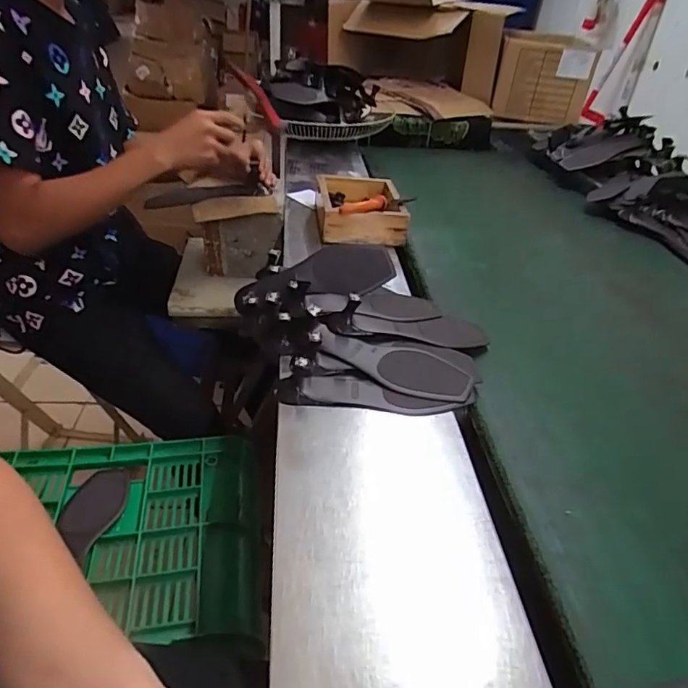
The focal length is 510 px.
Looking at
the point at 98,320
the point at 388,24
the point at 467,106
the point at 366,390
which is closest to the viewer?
the point at 366,390

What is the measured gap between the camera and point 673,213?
110.6cm

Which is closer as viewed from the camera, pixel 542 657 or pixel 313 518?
pixel 542 657

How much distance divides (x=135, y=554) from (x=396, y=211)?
67.0cm

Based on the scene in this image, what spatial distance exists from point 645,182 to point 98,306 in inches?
48.59

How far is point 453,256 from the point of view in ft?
3.078

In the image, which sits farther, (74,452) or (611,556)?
(74,452)

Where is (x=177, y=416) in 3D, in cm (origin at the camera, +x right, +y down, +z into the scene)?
(-32.5, 14.1, 99.6)

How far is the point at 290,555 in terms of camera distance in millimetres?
424

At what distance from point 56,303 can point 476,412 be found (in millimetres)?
752

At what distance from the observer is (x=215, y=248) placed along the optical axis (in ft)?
3.249

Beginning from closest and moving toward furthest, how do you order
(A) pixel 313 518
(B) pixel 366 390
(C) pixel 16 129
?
(A) pixel 313 518, (B) pixel 366 390, (C) pixel 16 129

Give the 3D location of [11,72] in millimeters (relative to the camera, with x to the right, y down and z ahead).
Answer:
(-469, -382, 717)

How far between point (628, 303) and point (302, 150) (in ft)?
3.191

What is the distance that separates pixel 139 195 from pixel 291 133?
1.504ft

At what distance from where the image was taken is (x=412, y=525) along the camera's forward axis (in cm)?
45.0

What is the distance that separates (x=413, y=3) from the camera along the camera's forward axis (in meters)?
1.866

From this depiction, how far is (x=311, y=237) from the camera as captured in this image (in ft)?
3.285

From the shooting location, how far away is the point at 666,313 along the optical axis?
840 mm

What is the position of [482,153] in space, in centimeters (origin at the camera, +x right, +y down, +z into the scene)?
(49.0, -67.4, 179.7)

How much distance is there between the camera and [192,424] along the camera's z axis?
1.005 metres

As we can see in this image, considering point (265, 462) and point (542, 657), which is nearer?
point (542, 657)

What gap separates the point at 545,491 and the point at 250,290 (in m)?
0.455
